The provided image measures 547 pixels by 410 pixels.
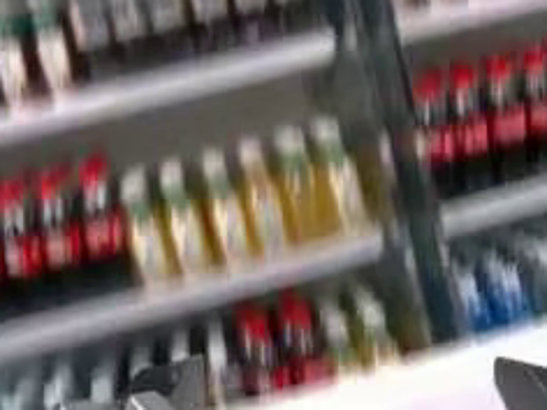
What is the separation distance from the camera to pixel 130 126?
4.425 ft

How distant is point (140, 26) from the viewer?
1249 millimetres

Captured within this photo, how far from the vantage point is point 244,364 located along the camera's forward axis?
4.262ft

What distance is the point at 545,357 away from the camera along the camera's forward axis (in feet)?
1.541

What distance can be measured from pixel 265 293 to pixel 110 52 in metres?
0.501

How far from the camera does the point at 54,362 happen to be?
1377 mm

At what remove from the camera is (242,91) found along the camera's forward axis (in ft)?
4.513

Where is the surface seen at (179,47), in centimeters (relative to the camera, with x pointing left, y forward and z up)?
(15.5, 127.3, 26.2)

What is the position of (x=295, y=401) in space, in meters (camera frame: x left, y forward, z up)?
(-0.014, 0.489, -0.125)

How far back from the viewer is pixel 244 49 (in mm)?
1284

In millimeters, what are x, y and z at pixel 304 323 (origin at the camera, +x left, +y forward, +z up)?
(-55, 1340, -205)

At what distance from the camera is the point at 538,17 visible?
1387mm

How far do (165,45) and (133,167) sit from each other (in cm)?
22.5

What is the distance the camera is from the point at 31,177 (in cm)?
132.3
